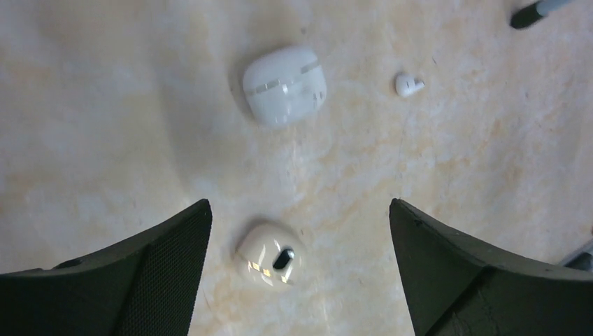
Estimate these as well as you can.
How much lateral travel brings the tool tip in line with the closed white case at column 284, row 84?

1.0cm to the left.

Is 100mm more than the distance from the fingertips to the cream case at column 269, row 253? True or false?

True.

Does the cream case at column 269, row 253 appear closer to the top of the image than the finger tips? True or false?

False.

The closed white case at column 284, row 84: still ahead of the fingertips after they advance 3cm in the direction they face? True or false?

True.

